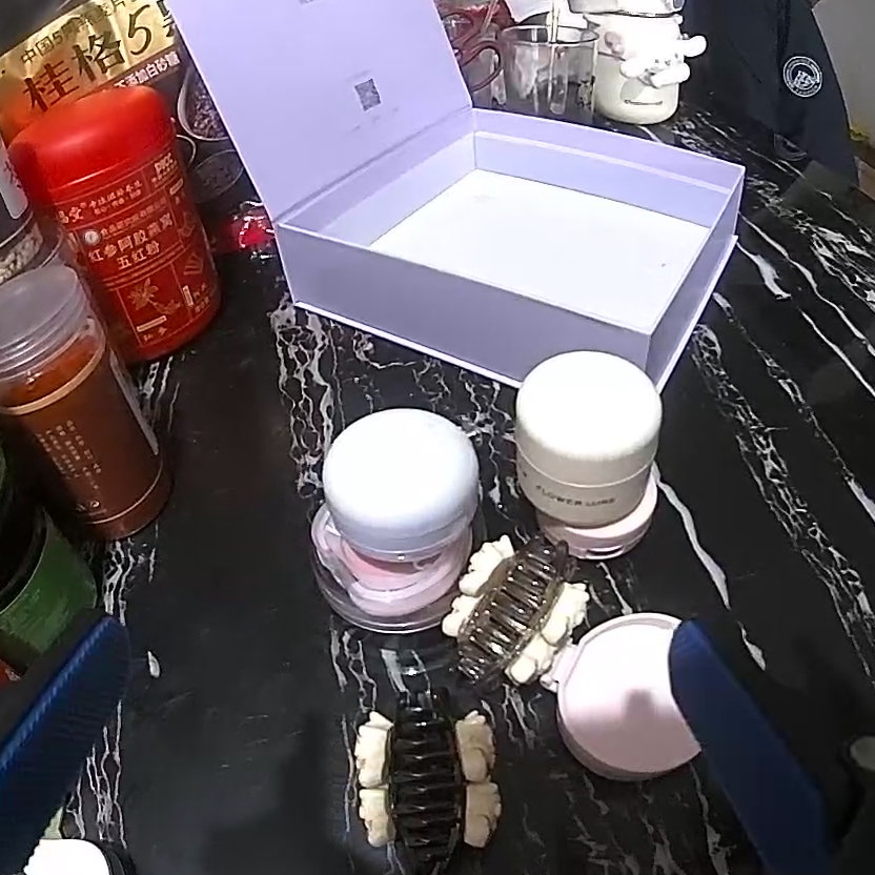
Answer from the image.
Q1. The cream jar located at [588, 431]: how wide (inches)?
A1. About 2.0 inches.

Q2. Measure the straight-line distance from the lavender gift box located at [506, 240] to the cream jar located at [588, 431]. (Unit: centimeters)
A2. Just about 24.8 centimeters.

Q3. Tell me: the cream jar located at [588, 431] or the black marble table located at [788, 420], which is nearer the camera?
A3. The closer one is the cream jar.

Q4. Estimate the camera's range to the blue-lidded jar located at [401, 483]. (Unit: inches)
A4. It's about 7.7 inches away.

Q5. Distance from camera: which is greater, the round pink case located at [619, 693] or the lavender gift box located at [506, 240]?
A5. The lavender gift box lies farther out.

